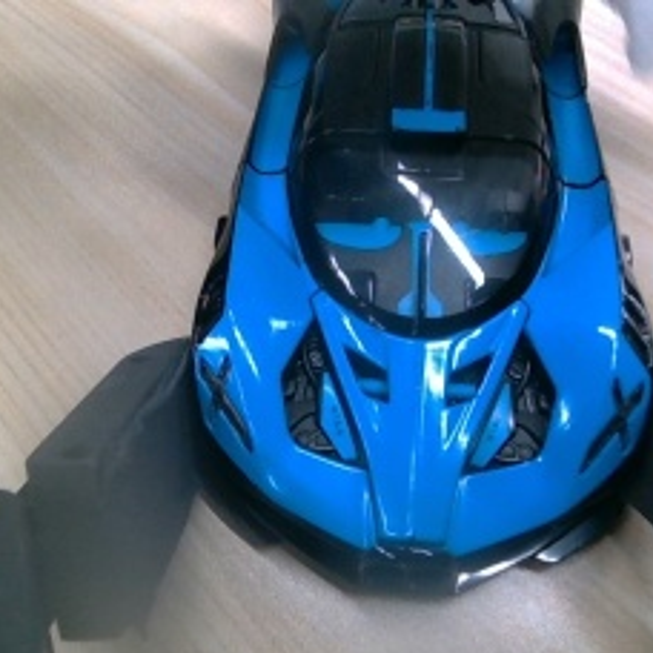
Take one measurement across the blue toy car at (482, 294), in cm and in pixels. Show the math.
True span ≈ 5.8 cm
Edges: (201, 294), (637, 294)
Span in pixels = 637 - 201 = 436 px
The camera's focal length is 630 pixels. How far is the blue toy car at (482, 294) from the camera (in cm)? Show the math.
Distance from the camera = focal length · true span / span in pixels = 630 · 5.8 / 436 = 8.4 cm
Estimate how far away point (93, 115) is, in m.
0.150
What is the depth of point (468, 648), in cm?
9.3
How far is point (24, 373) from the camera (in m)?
0.116
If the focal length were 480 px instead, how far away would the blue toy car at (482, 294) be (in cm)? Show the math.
Distance from the camera = focal length · true span / span in pixels = 480 · 5.8 / 436 = 6.4 cm
